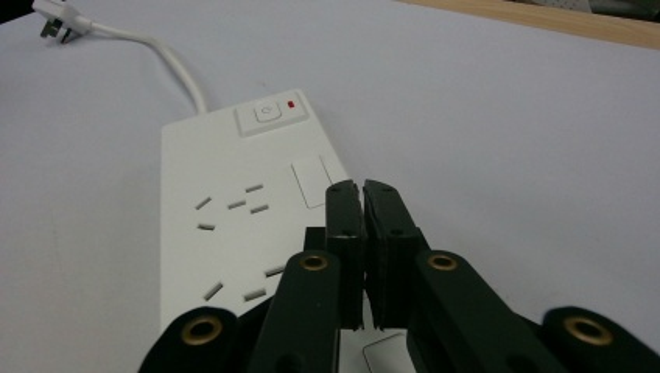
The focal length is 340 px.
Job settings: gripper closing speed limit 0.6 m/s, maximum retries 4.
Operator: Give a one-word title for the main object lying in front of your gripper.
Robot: Socket
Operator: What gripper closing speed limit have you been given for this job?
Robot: The gripper closing speed limit is 0.6 m/s.
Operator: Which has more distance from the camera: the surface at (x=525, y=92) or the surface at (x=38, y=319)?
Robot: surface at (x=525, y=92)
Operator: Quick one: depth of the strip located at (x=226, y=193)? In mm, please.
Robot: 152
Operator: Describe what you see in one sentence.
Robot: My black gripper fingers are in front of a white power strip with a switch and a cord, lying on a pale surface.
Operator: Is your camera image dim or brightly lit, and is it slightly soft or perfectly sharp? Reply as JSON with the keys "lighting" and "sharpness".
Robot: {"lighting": "dim", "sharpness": "slightly soft"}
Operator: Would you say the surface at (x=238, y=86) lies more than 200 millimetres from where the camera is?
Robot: Yes
